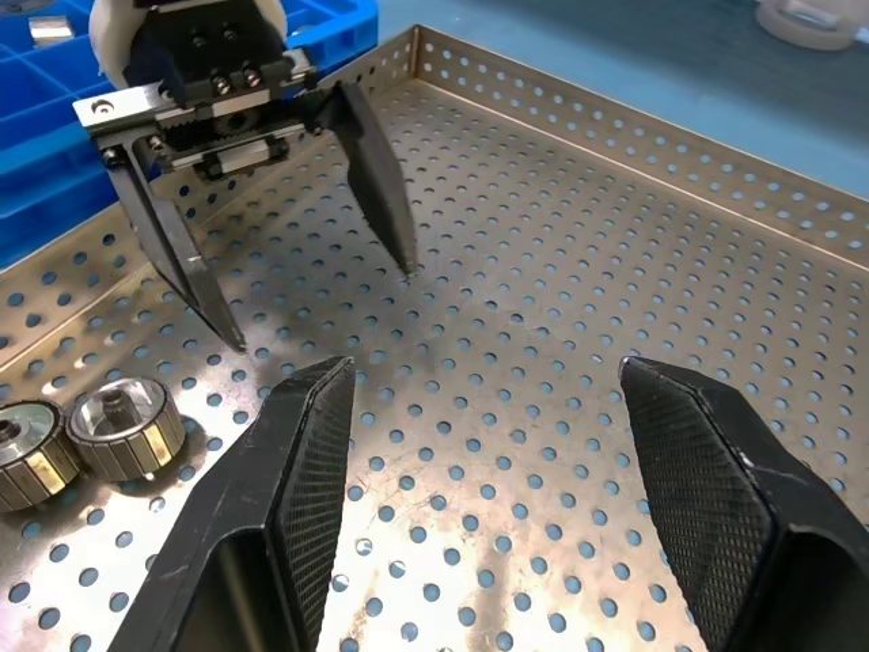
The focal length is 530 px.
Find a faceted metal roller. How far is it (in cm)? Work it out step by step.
Location: (125, 427)
Endpoints: (105, 386), (149, 473)
Size in the image = sqrt((149 - 105)**2 + (473 - 386)**2) = 97 px
Physical size ~ 3.6 cm
Distance from the camera = focal length * physical size / size in the image = 530 * 3.6 / 97 = 19.7 cm
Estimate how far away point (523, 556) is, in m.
0.20
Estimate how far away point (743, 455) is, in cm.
6.6
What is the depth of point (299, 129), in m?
0.22
